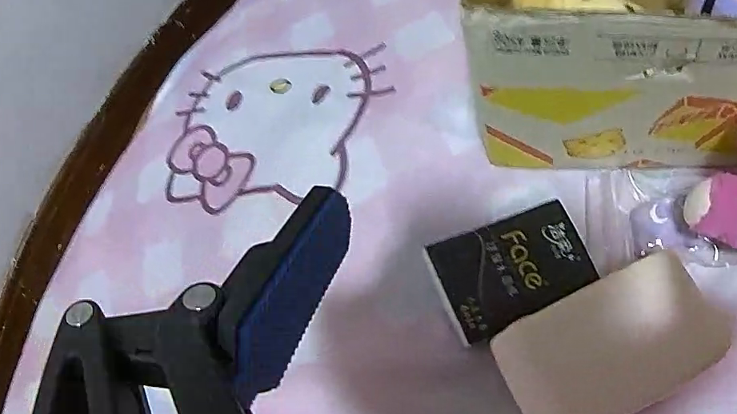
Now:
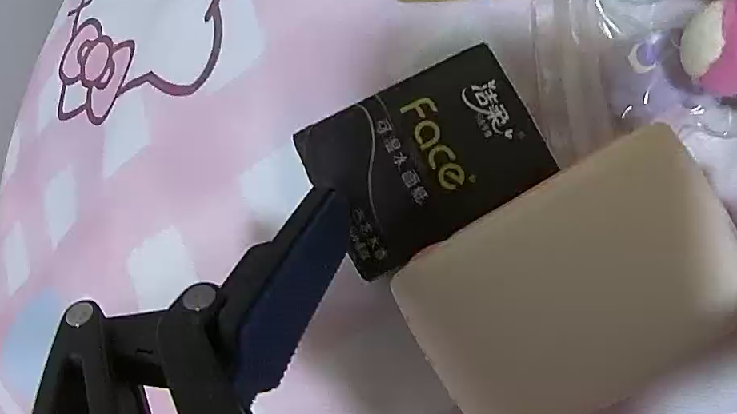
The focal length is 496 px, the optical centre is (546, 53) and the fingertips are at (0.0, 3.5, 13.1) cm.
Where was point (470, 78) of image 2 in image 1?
[547, 221]
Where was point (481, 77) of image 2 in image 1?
[554, 220]
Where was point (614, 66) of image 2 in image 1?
[640, 218]
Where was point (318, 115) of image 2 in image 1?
[442, 235]
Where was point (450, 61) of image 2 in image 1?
[535, 209]
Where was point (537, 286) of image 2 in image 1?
[592, 338]
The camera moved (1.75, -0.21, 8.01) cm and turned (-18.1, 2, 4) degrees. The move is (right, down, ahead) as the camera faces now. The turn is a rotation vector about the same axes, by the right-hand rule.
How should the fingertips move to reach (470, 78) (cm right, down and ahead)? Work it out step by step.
Same point in image 1: (547, 221)
Lens distortion: small
Corrected for the turn = (547, 221) rotated by (18.1, -2, -4) degrees = (536, 59)
Parallax in x = 536 − 470 = 66 px
Pixels from centre = 536 − 546 = -10 px
Depth = (focal length × move right − pixels from centre × move ahead) / parallax = (496 × 1.75 − (-10) × 8.01) / 66 = (868 − (-80.1)) / 66 = 948.1 / 66 = 14.4 cm
Right of the camera = (x − centre x) × depth / focal length = (470 − 546) × 14.4 / 496 = -2.2 cm
Down from the camera = (y − centre y) × depth / focal length = (78 − 53) × 14.4 / 496 = 0.7 cm
Offset = (right, down, depth) − fingertips = (-2.2, 0.7, 14.4) − (0.0, 3.5, 13.1) = (-2.2, -2.8, 1.3) cm
Between the fingers? no
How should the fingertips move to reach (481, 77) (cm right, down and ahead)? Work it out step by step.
Same point in image 1: (554, 220)
Lens distortion: small
Corrected for the turn = (554, 220) rotated by (18.1, -2, -4) degrees = (542, 57)
Parallax in x = 542 − 481 = 61 px
Pixels from centre = 542 − 546 = -4 px
Depth = (focal length × move right − pixels from centre × move ahead) / parallax = (496 × 1.75 − (-4) × 8.01) / 61 = (868 − (-32.04)) / 61 = 900.04 / 61 = 14.8 cm
Right of the camera = (x − centre x) × depth / focal length = (481 − 546) × 14.8 / 496 = -1.9 cm
Down from the camera = (y − centre y) × depth / focal length = (77 − 53) × 14.8 / 496 = 0.7 cm
Offset = (right, down, depth) − fingertips = (-1.9, 0.7, 14.8) − (0.0, 3.5, 13.1) = (-1.9, -2.8, 1.7) cm
Between the fingers? no
